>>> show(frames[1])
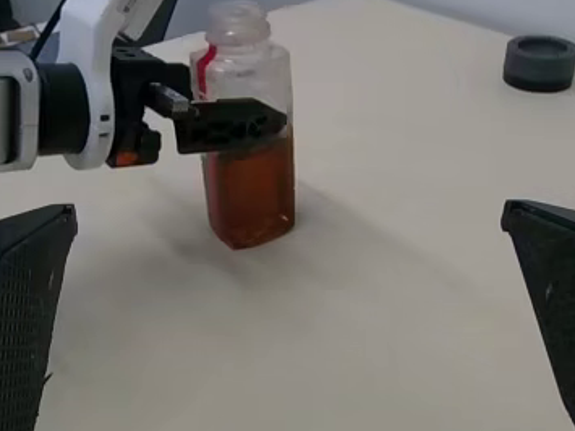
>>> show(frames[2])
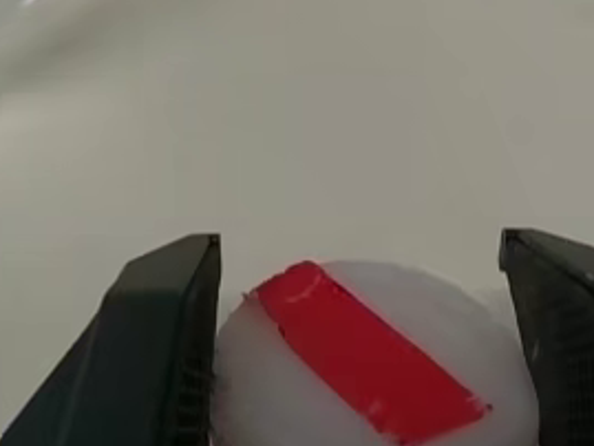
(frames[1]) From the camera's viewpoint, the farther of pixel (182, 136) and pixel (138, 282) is pixel (138, 282).
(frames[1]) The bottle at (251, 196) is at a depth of 399 millimeters.
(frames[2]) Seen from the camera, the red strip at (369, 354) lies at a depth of 87 millimeters.
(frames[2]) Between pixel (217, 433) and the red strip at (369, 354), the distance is 17 millimeters.
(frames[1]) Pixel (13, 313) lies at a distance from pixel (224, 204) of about 326 millimeters.
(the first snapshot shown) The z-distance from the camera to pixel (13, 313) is 74 millimeters.
